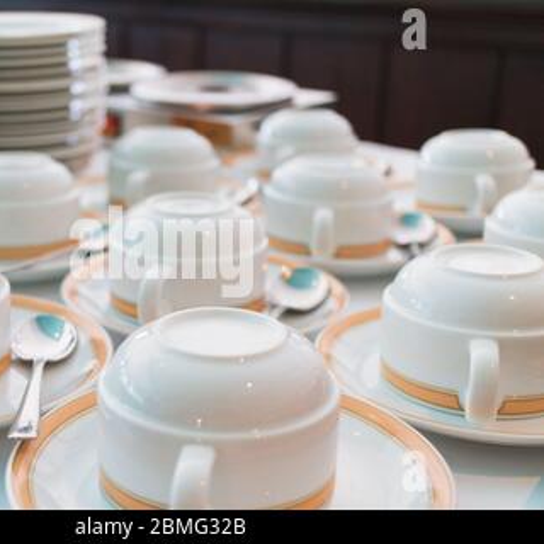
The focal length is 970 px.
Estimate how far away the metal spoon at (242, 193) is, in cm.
106.7
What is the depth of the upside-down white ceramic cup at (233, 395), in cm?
45.7
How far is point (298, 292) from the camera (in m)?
0.771
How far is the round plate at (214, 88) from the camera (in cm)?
137.8
